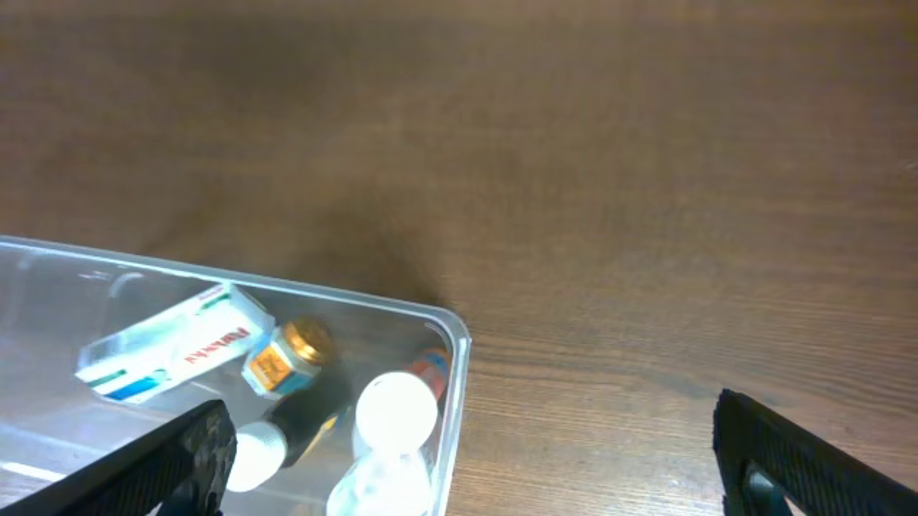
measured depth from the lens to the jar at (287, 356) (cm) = 30.8
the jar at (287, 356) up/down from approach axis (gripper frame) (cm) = 11.7 down
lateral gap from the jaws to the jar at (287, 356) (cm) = 11.2 left
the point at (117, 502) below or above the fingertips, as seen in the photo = below
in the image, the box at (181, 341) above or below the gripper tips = above
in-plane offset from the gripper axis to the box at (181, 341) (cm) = 18.5 left; 11.1 down
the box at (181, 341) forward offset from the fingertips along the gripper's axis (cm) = 18.6
